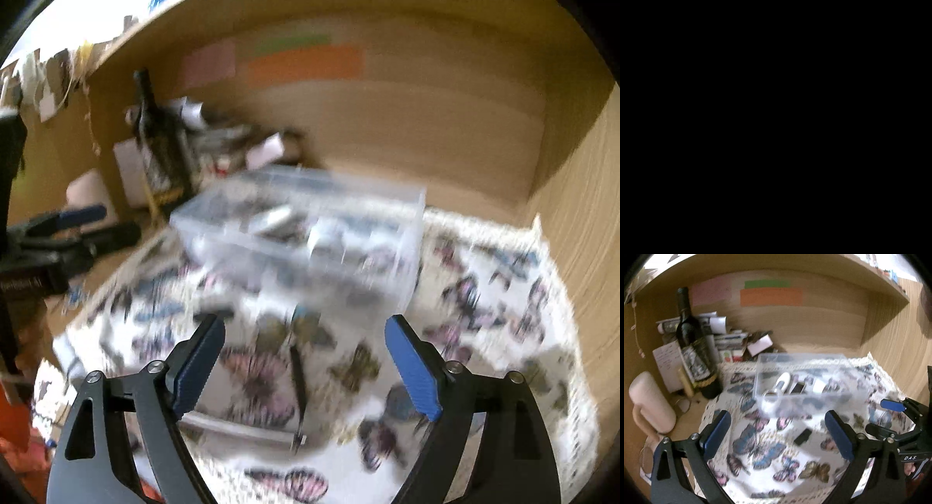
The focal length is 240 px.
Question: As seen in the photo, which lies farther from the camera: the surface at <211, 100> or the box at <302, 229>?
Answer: Between the surface at <211, 100> and the box at <302, 229>, the more distant from the lens is the surface at <211, 100>.

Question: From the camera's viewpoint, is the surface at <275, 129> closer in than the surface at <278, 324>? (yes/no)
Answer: No.

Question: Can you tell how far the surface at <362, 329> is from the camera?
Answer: The z-distance from the camera to the surface at <362, 329> is 20.3 centimeters.

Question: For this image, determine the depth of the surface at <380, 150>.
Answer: From the lens, the surface at <380, 150> is about 35.5 centimeters away.

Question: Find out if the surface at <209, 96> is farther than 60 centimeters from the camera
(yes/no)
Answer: No.

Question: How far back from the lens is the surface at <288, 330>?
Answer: The surface at <288, 330> is at a depth of 21.0 centimeters.

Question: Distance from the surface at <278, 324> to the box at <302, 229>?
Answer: A straight line from the box at <302, 229> to the surface at <278, 324> would be 15.3 centimeters long.

